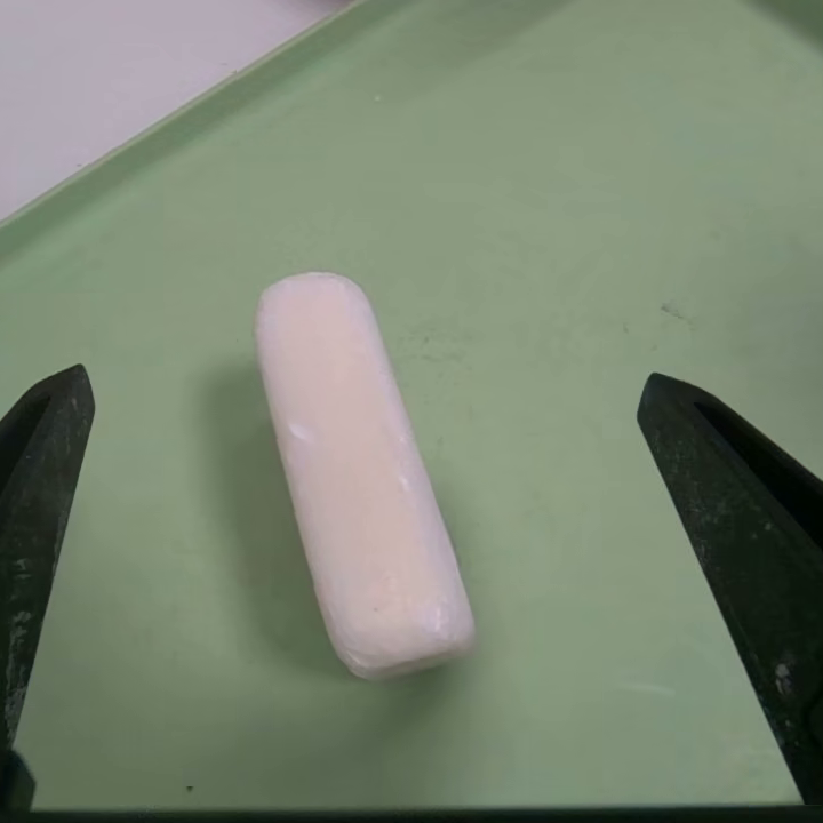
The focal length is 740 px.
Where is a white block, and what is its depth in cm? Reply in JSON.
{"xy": [373, 533], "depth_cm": 13.7}
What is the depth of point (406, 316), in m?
0.221
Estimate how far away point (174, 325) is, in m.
0.232
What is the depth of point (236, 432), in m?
0.215
